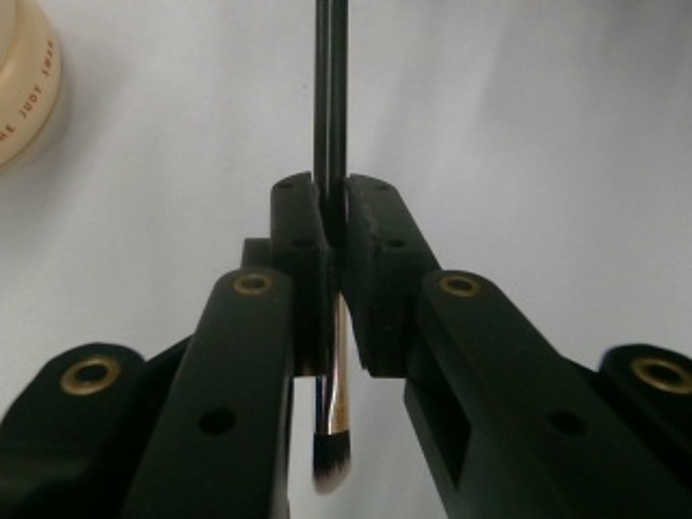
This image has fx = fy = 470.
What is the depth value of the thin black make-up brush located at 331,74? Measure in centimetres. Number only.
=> 10.7
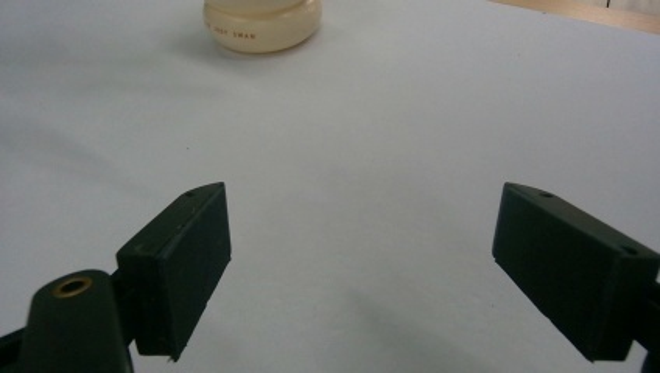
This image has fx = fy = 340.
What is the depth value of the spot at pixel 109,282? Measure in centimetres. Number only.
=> 6.4
